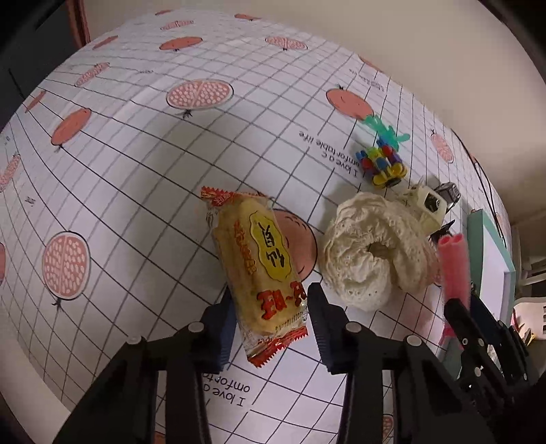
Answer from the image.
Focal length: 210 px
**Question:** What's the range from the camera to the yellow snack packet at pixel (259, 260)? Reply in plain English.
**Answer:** Somewhere near 4.0 inches.

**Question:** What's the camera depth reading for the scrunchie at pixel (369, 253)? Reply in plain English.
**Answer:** Looks like 5.2 inches.

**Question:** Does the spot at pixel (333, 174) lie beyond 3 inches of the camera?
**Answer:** Yes

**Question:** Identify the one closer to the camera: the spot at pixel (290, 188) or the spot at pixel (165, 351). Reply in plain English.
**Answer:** Closer: the spot at pixel (165, 351)

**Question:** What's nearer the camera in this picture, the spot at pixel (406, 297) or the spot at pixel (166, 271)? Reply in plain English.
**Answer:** The spot at pixel (166, 271) is closer.

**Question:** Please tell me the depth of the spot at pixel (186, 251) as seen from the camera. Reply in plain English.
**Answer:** That's 5.4 inches.

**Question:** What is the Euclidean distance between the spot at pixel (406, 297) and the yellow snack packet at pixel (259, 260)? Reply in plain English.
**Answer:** Just about 5.9 inches.

